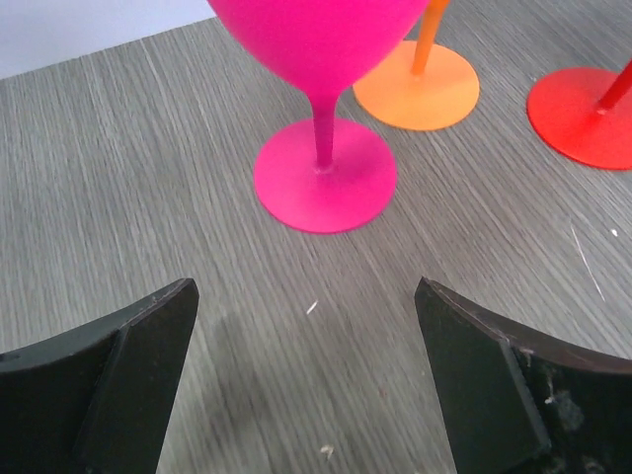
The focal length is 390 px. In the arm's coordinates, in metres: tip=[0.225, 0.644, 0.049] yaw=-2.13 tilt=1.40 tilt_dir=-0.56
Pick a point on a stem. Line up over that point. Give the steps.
Stem: at (613, 96)
Where the gripper would land: (306, 311)
Error right in the image ≈ 0.160 m
Error up in the image ≈ 0.107 m
Image right, in the arm's axes = (cos(yaw), sin(yaw)) = (cos(-2.13), sin(-2.13)) = (-0.531, -0.848)
Image up, in the arm's axes = (-sin(yaw), cos(yaw)) = (0.848, -0.531)
Move = error right × image right + error up × image up = 0.160 × (-0.531, -0.848) + 0.107 × (0.848, -0.531) = (0.006, -0.192) m
New position = tip + move = (0.225, 0.644) + (0.006, -0.192) = (0.231, 0.452) m
Distance to move = √(0.006² + (-0.192)²) = 0.192 m
Lined up already (within 0.02 m)? 0.192 ≥ 0.02, so no
